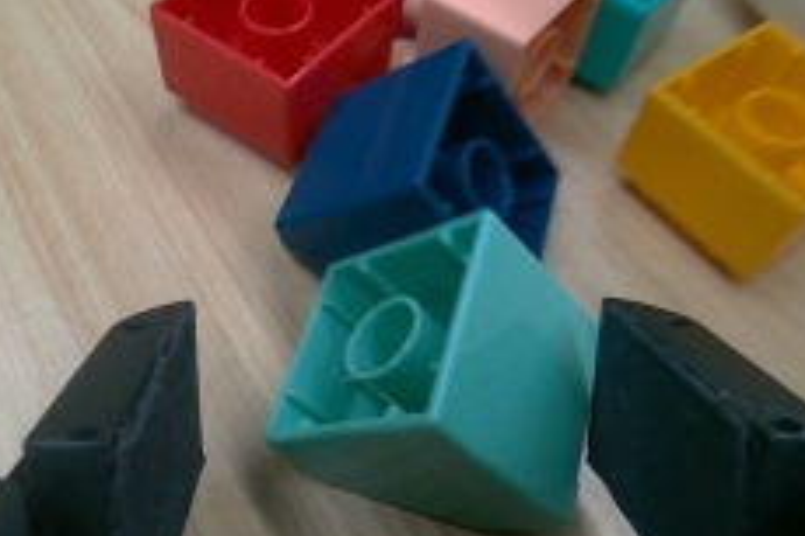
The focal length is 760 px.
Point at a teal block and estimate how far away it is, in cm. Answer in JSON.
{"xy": [432, 411], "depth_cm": 7.4}
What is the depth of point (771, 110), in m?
0.127
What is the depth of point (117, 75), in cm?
15.3
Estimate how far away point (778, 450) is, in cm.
6.4
